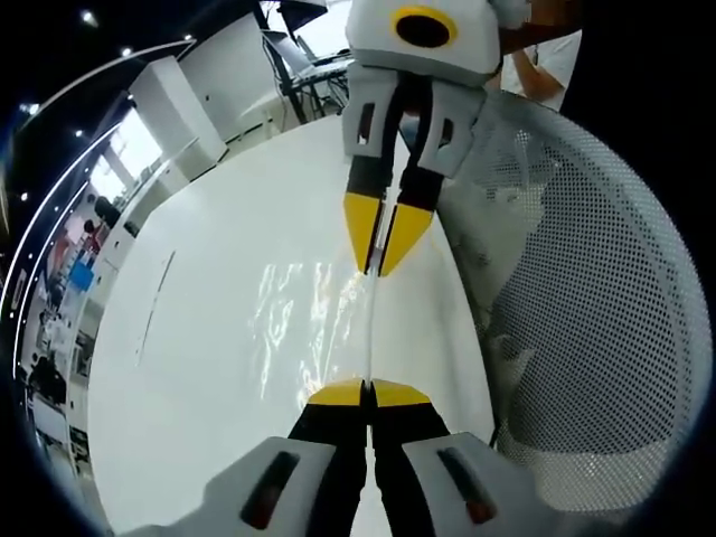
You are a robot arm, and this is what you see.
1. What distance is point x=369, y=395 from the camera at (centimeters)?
10.1
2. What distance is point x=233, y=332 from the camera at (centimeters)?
27.0
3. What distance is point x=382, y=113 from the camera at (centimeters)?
12.0
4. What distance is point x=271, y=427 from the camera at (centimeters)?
19.1
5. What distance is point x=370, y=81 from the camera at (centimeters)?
10.9
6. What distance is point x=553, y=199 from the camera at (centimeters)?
14.3
